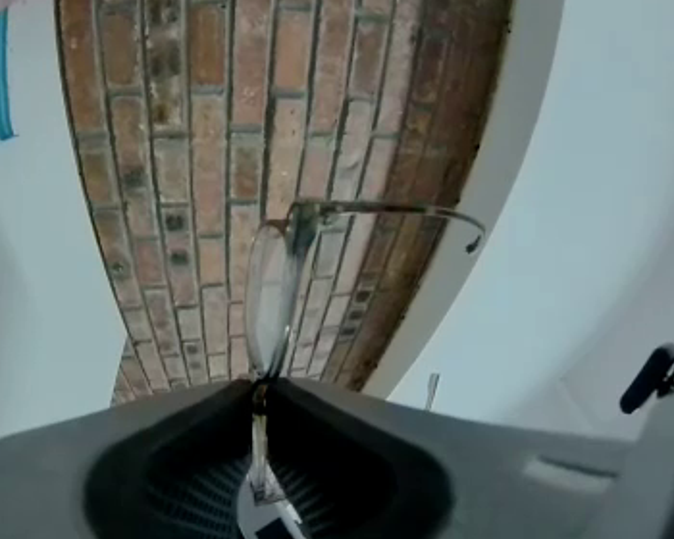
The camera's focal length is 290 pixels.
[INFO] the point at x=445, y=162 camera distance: 56.5 cm
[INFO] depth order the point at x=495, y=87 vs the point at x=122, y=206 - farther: the point at x=495, y=87
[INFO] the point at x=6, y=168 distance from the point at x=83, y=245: 21.3 cm
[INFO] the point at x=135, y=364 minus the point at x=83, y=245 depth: 29.6 cm
